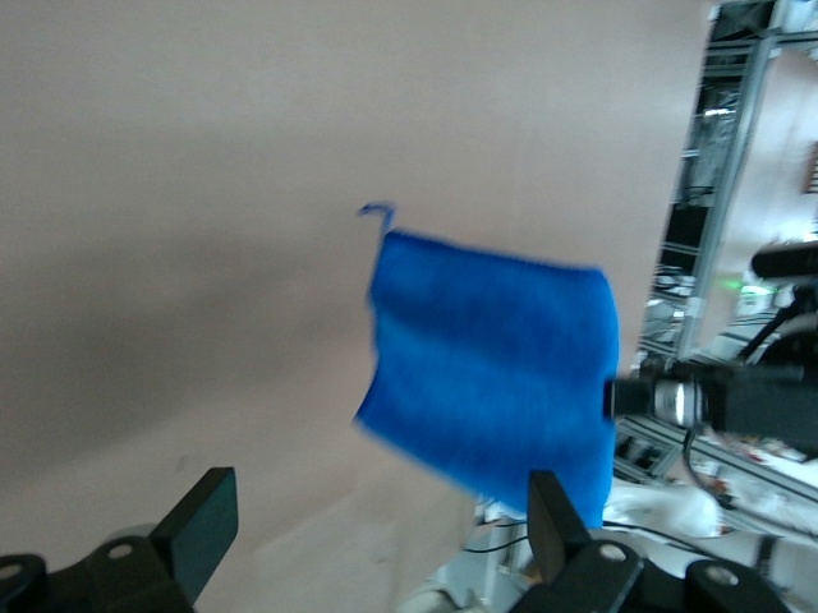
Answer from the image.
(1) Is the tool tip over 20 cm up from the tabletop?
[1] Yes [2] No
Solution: 1
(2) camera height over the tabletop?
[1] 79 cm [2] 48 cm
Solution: 2
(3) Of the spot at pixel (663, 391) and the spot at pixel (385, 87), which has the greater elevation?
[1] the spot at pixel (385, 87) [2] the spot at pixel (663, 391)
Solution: 2
